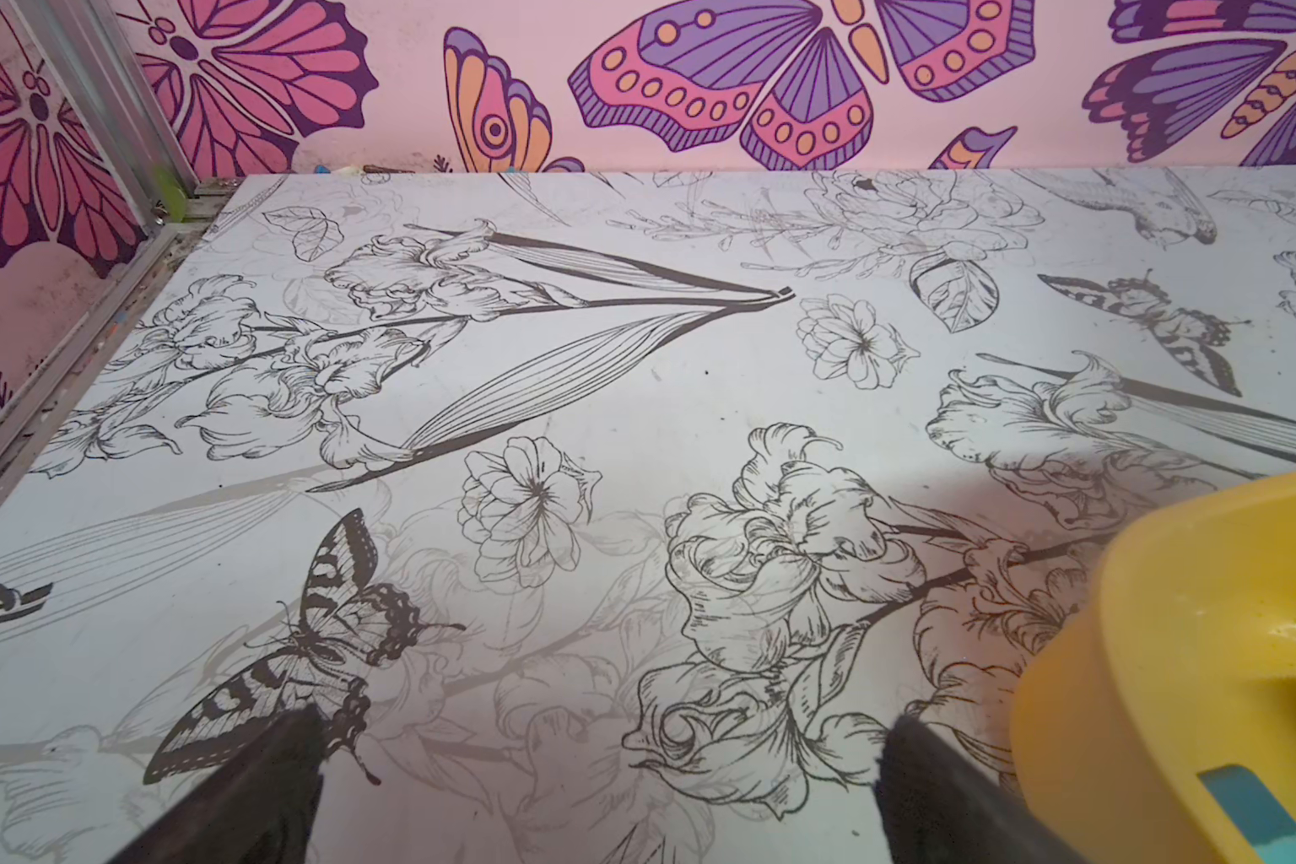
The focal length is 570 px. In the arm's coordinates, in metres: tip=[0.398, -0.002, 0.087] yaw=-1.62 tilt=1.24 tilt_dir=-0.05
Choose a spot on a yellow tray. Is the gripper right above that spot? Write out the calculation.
Yellow tray: pixel (1250, 647)
Going straight down, the gripper lands at: (614, 850)
Offset right in the image ≈ 0.205 m
Offset up in the image ≈ 0.049 m
Image right, in the arm's axes = (cos(yaw), sin(yaw)) = (cos(-1.62), sin(-1.62)) = (-0.049, -0.999)
Image up, in the arm's axes = (-sin(yaw), cos(yaw)) = (0.999, -0.049)
Move = offset right * image right + offset up * image up = 0.205 * (-0.049, -0.999) + 0.049 * (0.999, -0.049) = (0.039, -0.207) m
Goal = tip + move = (0.398, -0.002) + (0.039, -0.207) = (0.437, -0.209) m
Distance to move = sqrt(0.039^2 + (-0.207)^2) = 0.211 m
Lined up (within 0.02 m)? 0.211 >= 0.02, so no
